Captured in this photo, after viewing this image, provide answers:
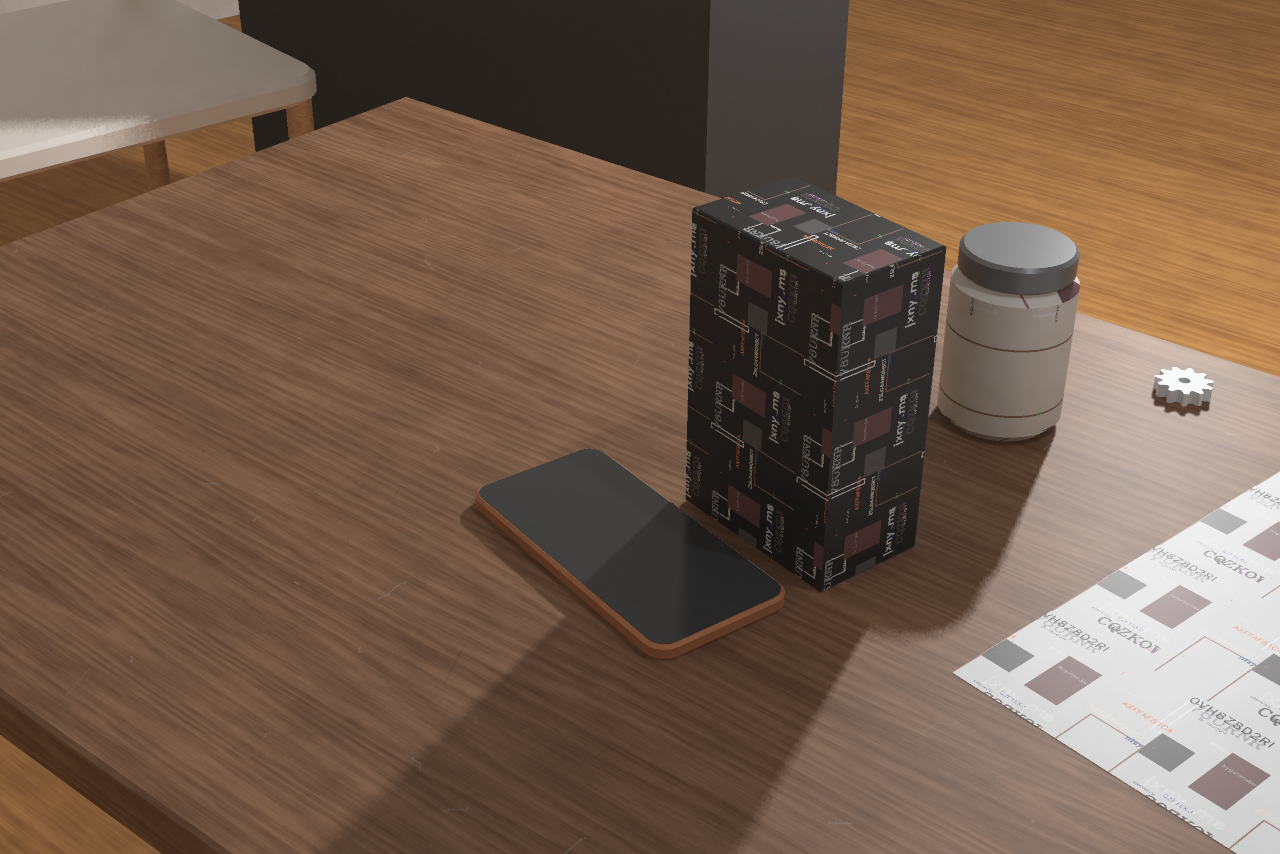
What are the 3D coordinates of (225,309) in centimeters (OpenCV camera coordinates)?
(-25.1, -7.1, 104.8)

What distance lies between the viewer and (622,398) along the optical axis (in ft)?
3.145

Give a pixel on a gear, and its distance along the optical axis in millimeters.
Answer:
(1183,386), 958 millimeters

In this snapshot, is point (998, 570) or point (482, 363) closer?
point (998, 570)

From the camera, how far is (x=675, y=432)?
0.927 metres

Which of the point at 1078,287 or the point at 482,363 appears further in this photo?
the point at 482,363

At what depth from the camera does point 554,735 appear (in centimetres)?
71.7

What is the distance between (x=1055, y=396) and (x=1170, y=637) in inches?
6.92

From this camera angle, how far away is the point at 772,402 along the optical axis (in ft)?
2.580

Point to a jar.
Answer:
[1009, 330]

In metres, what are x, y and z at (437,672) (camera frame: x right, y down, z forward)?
(-0.088, 0.107, 0.752)

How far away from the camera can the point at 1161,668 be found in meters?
0.757

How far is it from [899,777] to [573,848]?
0.136 meters

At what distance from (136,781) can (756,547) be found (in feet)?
1.001

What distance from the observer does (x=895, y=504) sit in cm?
81.2

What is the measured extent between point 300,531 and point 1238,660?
44.0 centimetres

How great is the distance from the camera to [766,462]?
805mm

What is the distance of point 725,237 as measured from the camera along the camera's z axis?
2.546ft

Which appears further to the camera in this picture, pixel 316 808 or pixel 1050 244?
pixel 1050 244
